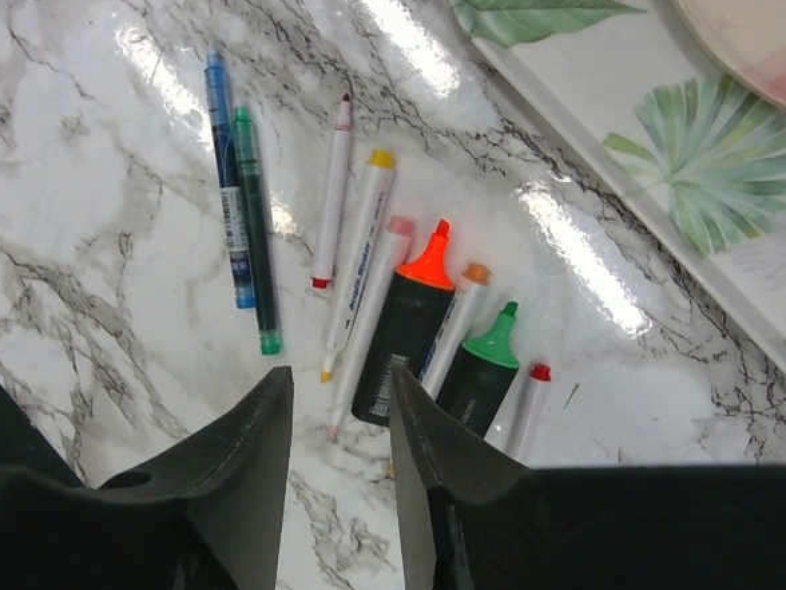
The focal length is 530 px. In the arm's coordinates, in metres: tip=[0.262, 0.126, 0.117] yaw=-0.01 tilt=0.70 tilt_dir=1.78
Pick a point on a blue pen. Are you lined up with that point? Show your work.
Blue pen: at (217, 79)
Going straight down, the gripper lands at: (383, 316)
Error right in the picture ≈ -0.075 m
Error up in the picture ≈ 0.104 m
Picture right, in the arm's axes = (cos(yaw), sin(yaw)) = (cos(-0.01), sin(-0.01)) = (1.000, -0.010)
Picture up, in the arm's axes = (-sin(yaw), cos(yaw)) = (0.010, 1.000)
Move = error right × picture right + error up × picture up = -0.075 × (1.000, -0.010) + 0.104 × (0.010, 1.000) = (-0.074, 0.105) m
New position = tip + move = (0.262, 0.126) + (-0.074, 0.105) = (0.188, 0.231) m
Distance to move = √((-0.074)² + 0.105²) = 0.128 m
Lined up (within 0.02 m)? 0.128 ≥ 0.02, so no
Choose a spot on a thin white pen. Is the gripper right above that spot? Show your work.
Thin white pen: at (341, 137)
Going straight down, the gripper lands at: (383, 316)
Error right in the picture ≈ -0.019 m
Error up in the picture ≈ 0.078 m
Picture right, in the arm's axes = (cos(yaw), sin(yaw)) = (cos(-0.01), sin(-0.01)) = (1.000, -0.010)
Picture up, in the arm's axes = (-sin(yaw), cos(yaw)) = (0.010, 1.000)
Move = error right × picture right + error up × picture up = -0.019 × (1.000, -0.010) + 0.078 × (0.010, 1.000) = (-0.018, 0.078) m
New position = tip + move = (0.262, 0.126) + (-0.018, 0.078) = (0.244, 0.204) m
Distance to move = √((-0.018)² + 0.078²) = 0.080 m
Lined up (within 0.02 m)? 0.080 ≥ 0.02, so no
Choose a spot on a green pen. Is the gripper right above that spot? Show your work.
Green pen: at (243, 127)
Going straight down, the gripper lands at: (383, 316)
Error right in the picture ≈ -0.064 m
Error up in the picture ≈ 0.083 m
Picture right, in the arm's axes = (cos(yaw), sin(yaw)) = (cos(-0.01), sin(-0.01)) = (1.000, -0.010)
Picture up, in the arm's axes = (-sin(yaw), cos(yaw)) = (0.010, 1.000)
Move = error right × picture right + error up × picture up = -0.064 × (1.000, -0.010) + 0.083 × (0.010, 1.000) = (-0.063, 0.084) m
New position = tip + move = (0.262, 0.126) + (-0.063, 0.084) = (0.199, 0.210) m
Distance to move = √((-0.063)² + 0.084²) = 0.105 m
Lined up (within 0.02 m)? 0.105 ≥ 0.02, so no
